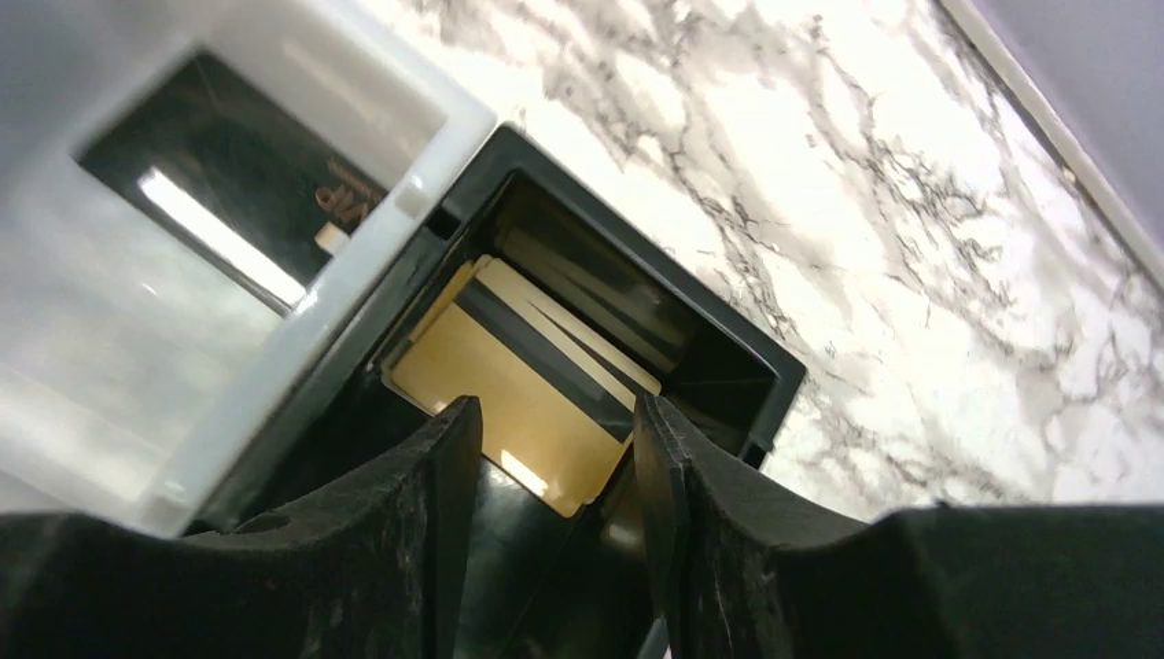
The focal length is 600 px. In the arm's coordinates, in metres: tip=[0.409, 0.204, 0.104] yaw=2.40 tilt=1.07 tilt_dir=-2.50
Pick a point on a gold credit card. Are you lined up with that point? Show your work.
Gold credit card: at (507, 350)
Where the gripper would land if it went straight down: (500, 415)
Offset right in the image ≈ 0.002 m
Offset up in the image ≈ 0.024 m
Image right, in the arm's axes = (cos(yaw), sin(yaw)) = (cos(2.40), sin(2.40)) = (-0.737, 0.675)
Image up, in the arm's axes = (-sin(yaw), cos(yaw)) = (-0.675, -0.737)
Move = offset right × image right + offset up × image up = 0.002 × (-0.737, 0.675) + 0.024 × (-0.675, -0.737) = (-0.018, -0.016) m
New position = tip + move = (0.409, 0.204) + (-0.018, -0.016) = (0.391, 0.188) m
Distance to move = √((-0.018)² + (-0.016)²) = 0.024 m
Lined up (within 0.02 m)? 0.024 ≥ 0.02, so no
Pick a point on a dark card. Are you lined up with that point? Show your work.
Dark card: at (207, 157)
Where the gripper would land if it went straight down: (500, 415)
Offset right in the image ≈ -0.100 m
Offset up in the image ≈ 0.086 m
Image right, in the arm's axes = (cos(yaw), sin(yaw)) = (cos(2.40), sin(2.40)) = (-0.737, 0.675)
Image up, in the arm's axes = (-sin(yaw), cos(yaw)) = (-0.675, -0.737)
Move = offset right × image right + offset up × image up = -0.100 × (-0.737, 0.675) + 0.086 × (-0.675, -0.737) = (0.016, -0.131) m
New position = tip + move = (0.409, 0.204) + (0.016, -0.131) = (0.425, 0.073) m
Distance to move = √(0.016² + (-0.131)²) = 0.132 m
Lined up (within 0.02 m)? 0.132 ≥ 0.02, so no
